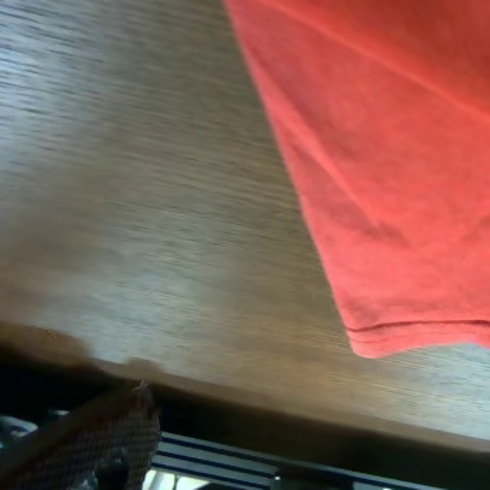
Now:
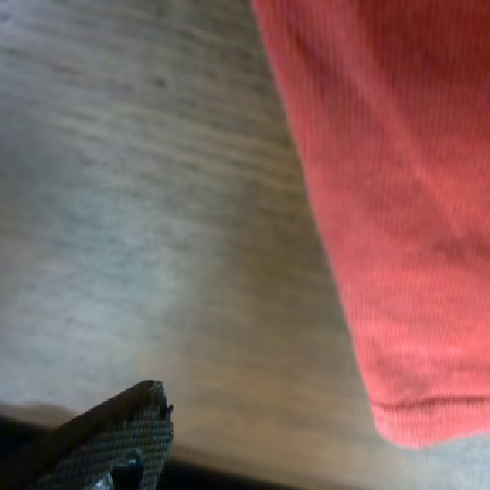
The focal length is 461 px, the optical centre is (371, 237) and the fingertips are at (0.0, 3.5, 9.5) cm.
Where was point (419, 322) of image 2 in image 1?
[366, 275]
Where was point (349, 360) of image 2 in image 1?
[333, 303]
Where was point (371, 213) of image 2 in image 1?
[332, 217]
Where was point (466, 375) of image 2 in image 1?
[398, 308]
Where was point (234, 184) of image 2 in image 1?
[268, 207]
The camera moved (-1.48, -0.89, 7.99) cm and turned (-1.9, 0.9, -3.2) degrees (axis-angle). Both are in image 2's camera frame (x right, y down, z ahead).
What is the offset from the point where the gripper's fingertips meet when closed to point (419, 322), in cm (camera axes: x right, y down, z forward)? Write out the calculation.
Same point in image 1: (366, 275)
Lens distortion: small
Without the rotation = (366, 275) rotated by (1.9, -0.9, 3.2) degrees = (357, 259)
Disparity in y = 259 - 322 = -63 px
Pixels from centre = 259 - 237 = 22 px
Depth = (focal length * move down - pixels from centre * move ahead) / disparity = (461 * (-0.89) - 22 * 7.99) / (-63) = (-410.29 - 175.78) / (-63) = -586.07 / (-63) = 9.3 cm
Right of the camera = (x - centre x) * depth / focal length = (419 - 371) * 9.3 / 461 = 1.0 cm
Down from the camera = (y - centre y) * depth / focal length = (322 - 237) * 9.3 / 461 = 1.7 cm
Offset = (right, down, depth) - fingertips = (1.0, 1.7, 9.3) - (0.0, 3.5, 9.5) = (1.0, -1.8, -0.2) cm
If I closed now, would that point be between the fingertips? maybe
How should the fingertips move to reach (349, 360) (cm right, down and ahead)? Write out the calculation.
Same point in image 1: (333, 303)
Lens distortion: small
Without the rotation = (333, 303) rotated by (1.9, -0.9, 3.2) degrees = (323, 285)
Disparity in y = 285 - 360 = -75 px
Pixels from centre = 285 - 237 = 48 px
Depth = (focal length * move down - pixels from centre * move ahead) / disparity = (461 * (-0.89) - 48 * 7.99) / (-75) = (-410.29 - 383.52) / (-75) = -793.81 / (-75) = 10.6 cm
Right of the camera = (x - centre x) * depth / focal length = (349 - 371) * 10.6 / 461 = -0.5 cm
Down from the camera = (y - centre y) * depth / focal length = (360 - 237) * 10.6 / 461 = 2.8 cm
Offset = (right, down, depth) - fingertips = (-0.5, 2.8, 10.6) - (0.0, 3.5, 9.5) = (-0.5, -0.7, 1.1) cm
If I closed now, would that point be between the fingertips? maybe
